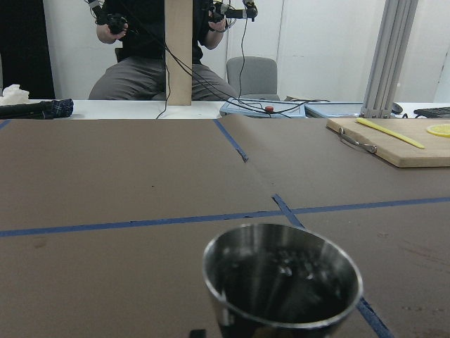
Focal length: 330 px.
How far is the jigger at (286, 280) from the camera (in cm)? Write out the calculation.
True size ≈ 8.1 cm
Opposite edges: (204, 280), (361, 280)
Size in the image = 361 - 204 = 157 px
Distance from the camera = focal length · true size / size in the image = 330 · 8.1 / 157 = 17.0 cm
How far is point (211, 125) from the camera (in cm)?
66.8
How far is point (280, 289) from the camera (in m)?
0.178
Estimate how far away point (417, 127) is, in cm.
67.8
